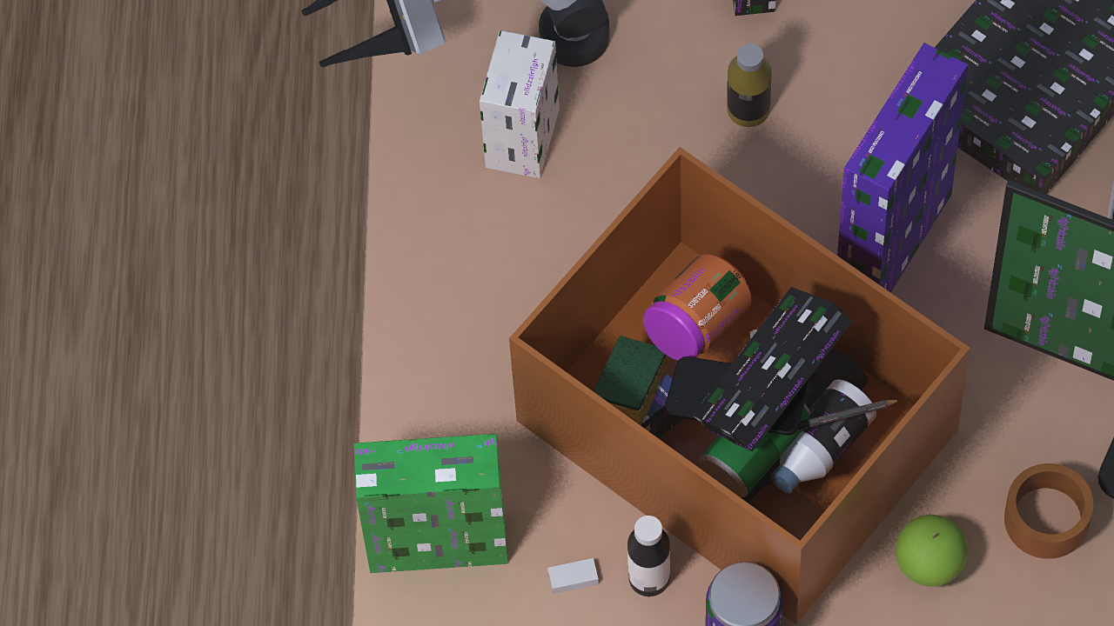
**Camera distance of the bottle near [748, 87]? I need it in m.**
Approximately 4.71 m

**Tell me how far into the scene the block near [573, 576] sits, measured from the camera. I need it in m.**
Approximately 4.53 m

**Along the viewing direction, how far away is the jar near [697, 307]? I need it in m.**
Approximately 4.50 m

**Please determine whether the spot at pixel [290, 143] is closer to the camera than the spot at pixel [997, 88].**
No

